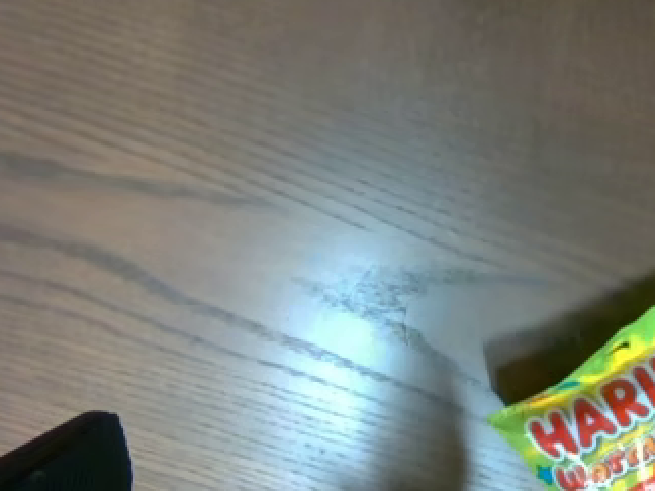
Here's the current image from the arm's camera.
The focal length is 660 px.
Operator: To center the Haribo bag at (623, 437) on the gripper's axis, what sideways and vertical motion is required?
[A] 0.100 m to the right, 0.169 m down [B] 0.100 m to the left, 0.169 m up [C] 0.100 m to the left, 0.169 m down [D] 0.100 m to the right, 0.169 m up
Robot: A
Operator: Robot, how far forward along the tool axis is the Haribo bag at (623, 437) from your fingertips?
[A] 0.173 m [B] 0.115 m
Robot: A
